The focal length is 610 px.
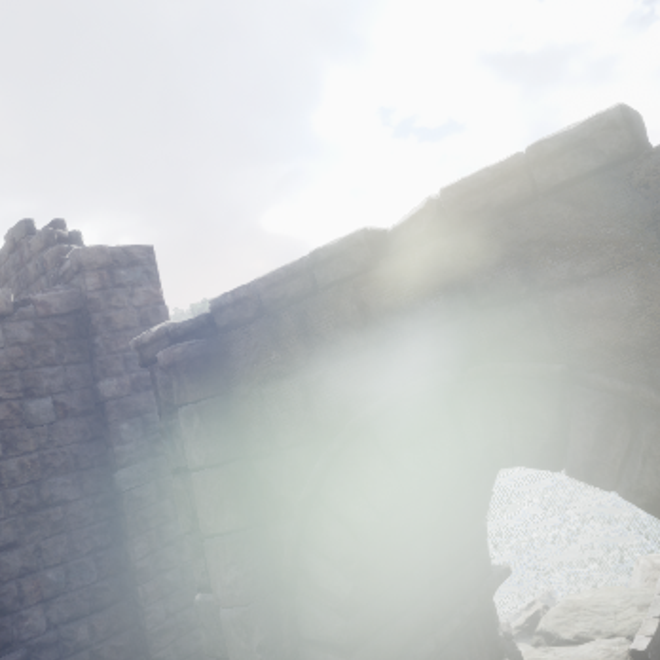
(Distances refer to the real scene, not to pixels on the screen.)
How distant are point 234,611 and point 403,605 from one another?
5.14 feet

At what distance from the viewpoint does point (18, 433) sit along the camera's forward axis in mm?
9728

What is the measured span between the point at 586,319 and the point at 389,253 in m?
1.72

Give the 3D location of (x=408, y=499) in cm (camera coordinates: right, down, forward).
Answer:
(68, 140, 506)

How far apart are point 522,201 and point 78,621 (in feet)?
29.8

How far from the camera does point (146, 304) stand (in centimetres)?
1107

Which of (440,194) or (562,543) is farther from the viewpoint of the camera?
(562,543)

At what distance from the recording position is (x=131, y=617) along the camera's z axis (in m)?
10.1

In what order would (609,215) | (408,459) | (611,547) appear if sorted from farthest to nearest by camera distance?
(611,547), (408,459), (609,215)

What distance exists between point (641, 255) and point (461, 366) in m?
1.49

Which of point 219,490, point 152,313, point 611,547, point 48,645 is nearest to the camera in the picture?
point 219,490

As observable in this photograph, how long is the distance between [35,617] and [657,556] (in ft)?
46.6

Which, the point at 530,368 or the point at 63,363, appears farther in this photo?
the point at 63,363

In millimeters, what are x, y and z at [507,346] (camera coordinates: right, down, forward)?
(1250, 110, 4095)

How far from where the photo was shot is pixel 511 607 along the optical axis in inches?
634

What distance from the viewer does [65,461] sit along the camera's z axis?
1002 centimetres

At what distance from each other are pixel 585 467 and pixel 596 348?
2.56ft

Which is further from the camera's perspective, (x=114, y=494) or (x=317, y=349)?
(x=114, y=494)

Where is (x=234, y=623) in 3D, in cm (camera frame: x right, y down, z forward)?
(-82, 265, 582)

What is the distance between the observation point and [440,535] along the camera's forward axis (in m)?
6.32

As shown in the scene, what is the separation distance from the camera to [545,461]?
3.95 metres

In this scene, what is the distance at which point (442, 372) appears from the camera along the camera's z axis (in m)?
4.33

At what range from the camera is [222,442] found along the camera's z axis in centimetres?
601
